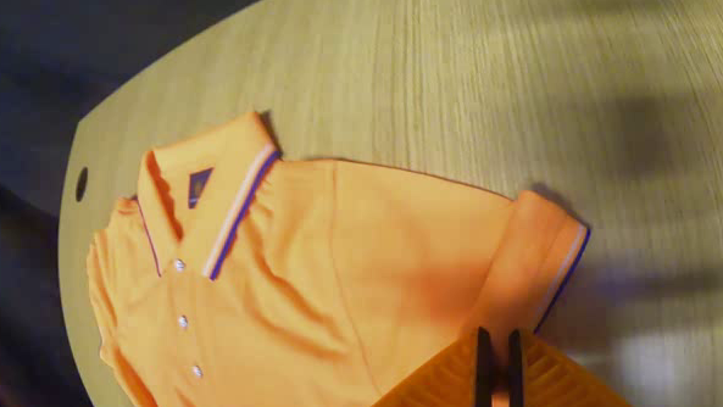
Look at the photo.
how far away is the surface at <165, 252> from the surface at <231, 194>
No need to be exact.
It comes to 9 cm.

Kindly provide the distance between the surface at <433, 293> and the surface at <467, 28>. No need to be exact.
15 cm

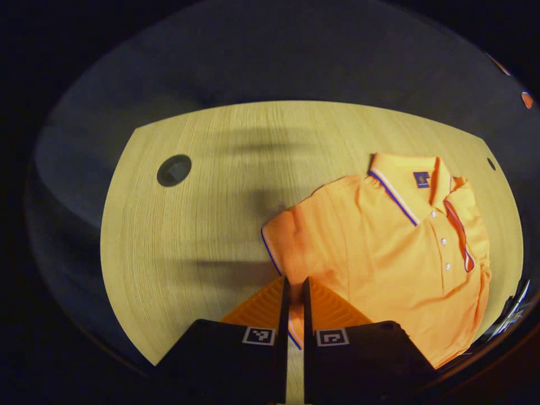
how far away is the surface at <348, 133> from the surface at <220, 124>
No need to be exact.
It comes to 22 cm.

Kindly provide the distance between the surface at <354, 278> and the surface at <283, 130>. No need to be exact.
26 cm

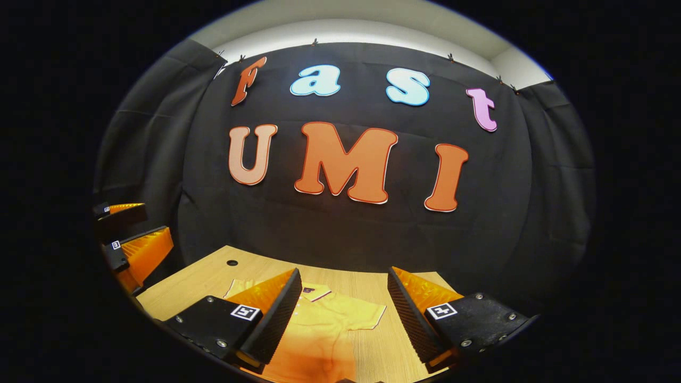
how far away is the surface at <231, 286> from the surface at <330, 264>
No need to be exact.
It comes to 40 cm.

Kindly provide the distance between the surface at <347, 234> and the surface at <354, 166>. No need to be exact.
28 cm

